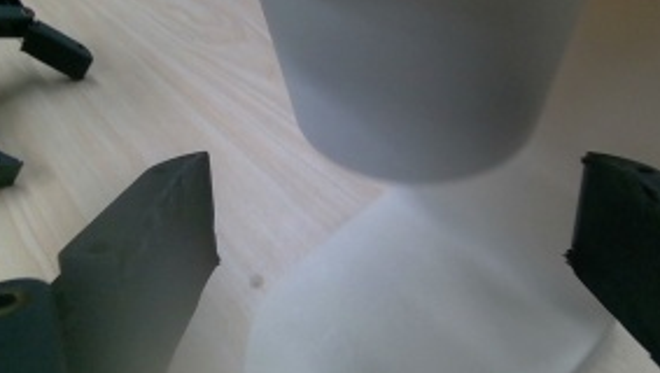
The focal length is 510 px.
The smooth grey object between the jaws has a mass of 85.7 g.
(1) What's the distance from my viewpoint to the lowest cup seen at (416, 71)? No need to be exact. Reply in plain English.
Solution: About 9 centimetres.
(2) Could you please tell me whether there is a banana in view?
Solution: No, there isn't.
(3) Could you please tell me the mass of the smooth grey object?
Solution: Its mass is 85.7 g.
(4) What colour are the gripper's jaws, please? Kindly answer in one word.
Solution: Black
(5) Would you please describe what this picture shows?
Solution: A close view from a gripper shows its two dark jaws open on either side of a smooth grey rounded object, with a whitish shape below it on a pale wood-grain surface.
